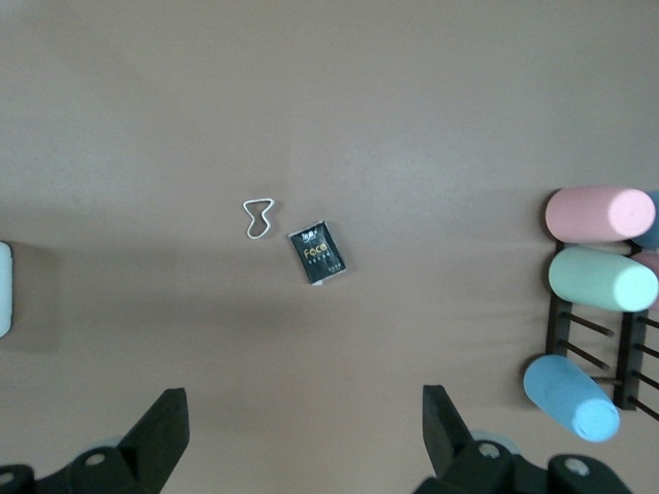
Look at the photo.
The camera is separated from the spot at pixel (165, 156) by 553 mm.
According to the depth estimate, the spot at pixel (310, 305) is 570 mm from the camera.
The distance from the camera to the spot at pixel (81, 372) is 583 mm.
